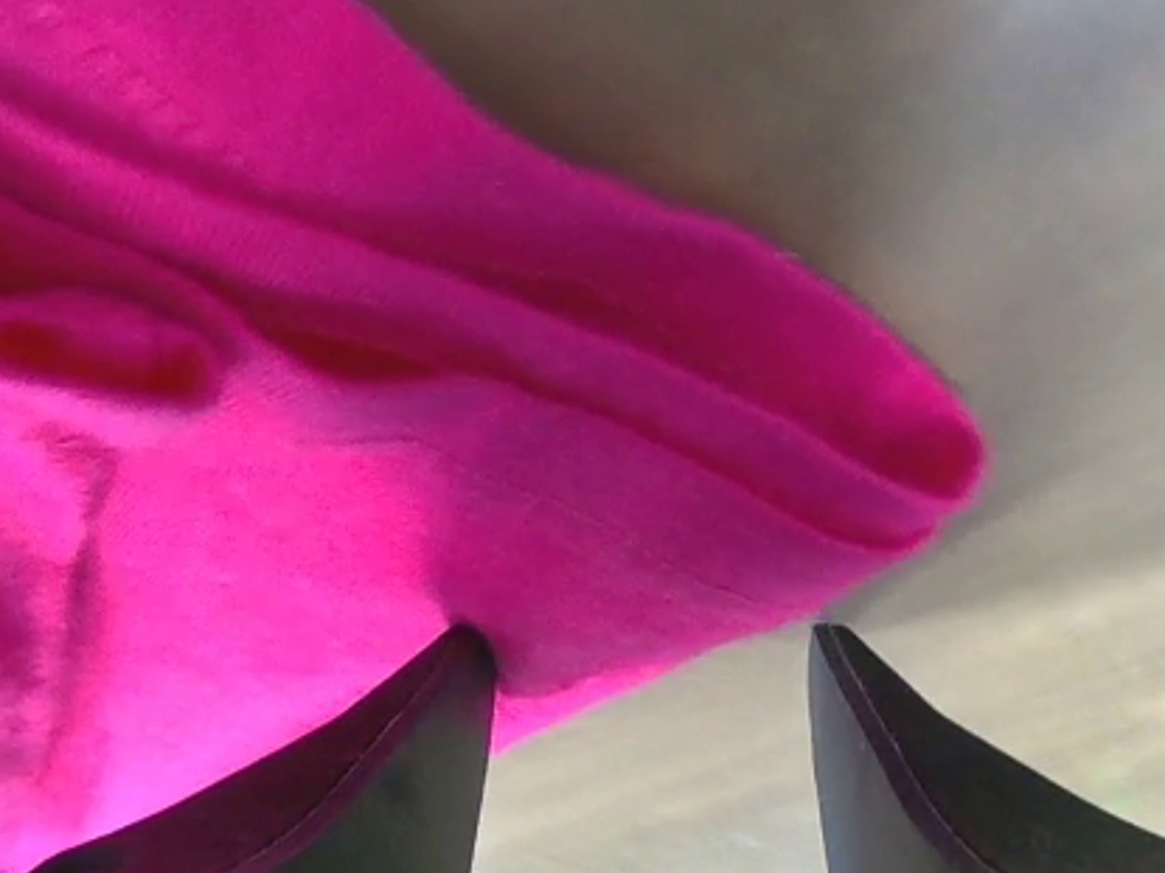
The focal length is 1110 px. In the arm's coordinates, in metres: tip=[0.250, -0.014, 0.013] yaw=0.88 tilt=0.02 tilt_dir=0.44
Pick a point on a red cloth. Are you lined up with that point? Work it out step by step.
Red cloth: at (220, 371)
Spot straight below the gripper: (647, 651)
Offset right in the image ~ -0.038 m
Offset up in the image ~ 0.055 m
Image right, in the arm's axes = (cos(yaw), sin(yaw)) = (cos(0.88), sin(0.88)) = (0.637, 0.771)
Image up, in the arm's axes = (-sin(yaw), cos(yaw)) = (-0.771, 0.637)
Move = offset right * image right + offset up * image up = -0.038 * (0.637, 0.771) + 0.055 * (-0.771, 0.637) = (-0.067, 0.006) m
Target = tip + move = (0.250, -0.014) + (-0.067, 0.006) = (0.183, -0.008) m
Length of the move = sqrt((-0.067)**2 + 0.006**2) = 0.067 m
Lined up (within 0.02 m)? 0.067 >= 0.02, so no
